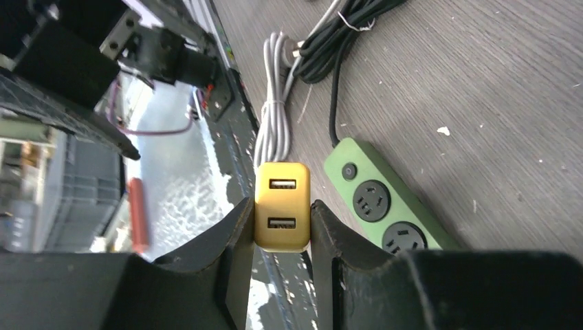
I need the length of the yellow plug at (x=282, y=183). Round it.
My estimate is 4 centimeters.
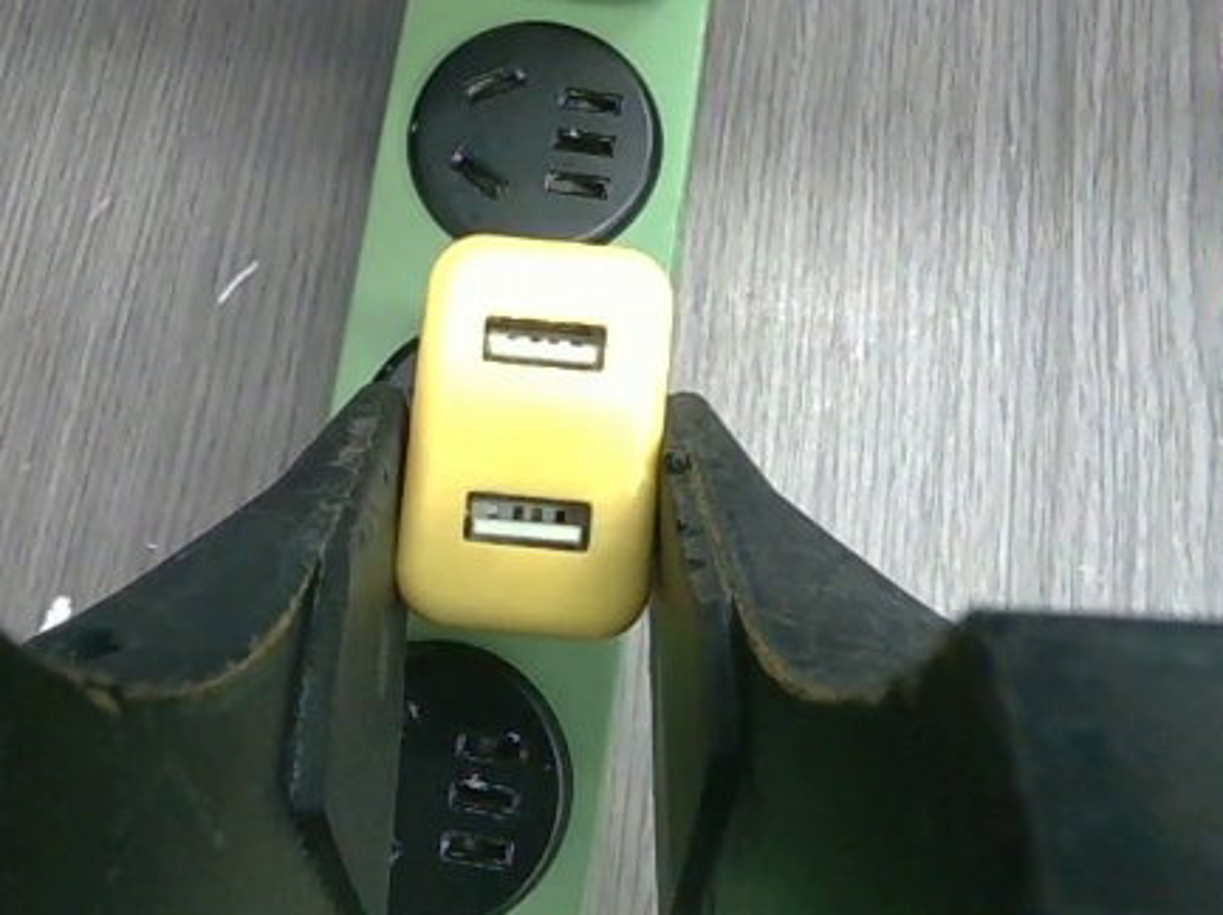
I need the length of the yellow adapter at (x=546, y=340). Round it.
My estimate is 4 centimeters.
